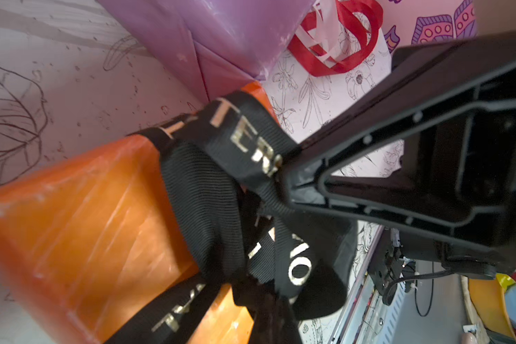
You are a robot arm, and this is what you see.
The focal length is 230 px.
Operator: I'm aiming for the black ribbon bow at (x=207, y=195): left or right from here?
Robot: left
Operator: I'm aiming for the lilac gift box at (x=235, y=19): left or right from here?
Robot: left
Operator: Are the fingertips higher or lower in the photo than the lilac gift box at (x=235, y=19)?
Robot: lower
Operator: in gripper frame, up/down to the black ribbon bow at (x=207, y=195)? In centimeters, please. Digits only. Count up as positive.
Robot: +4.3
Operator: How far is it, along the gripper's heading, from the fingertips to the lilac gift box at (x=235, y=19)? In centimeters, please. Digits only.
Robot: 10.1
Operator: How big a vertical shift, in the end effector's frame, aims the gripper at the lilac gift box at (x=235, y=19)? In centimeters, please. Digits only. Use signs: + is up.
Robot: +10.4
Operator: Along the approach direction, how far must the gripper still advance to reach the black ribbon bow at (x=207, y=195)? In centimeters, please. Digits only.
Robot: 1.2
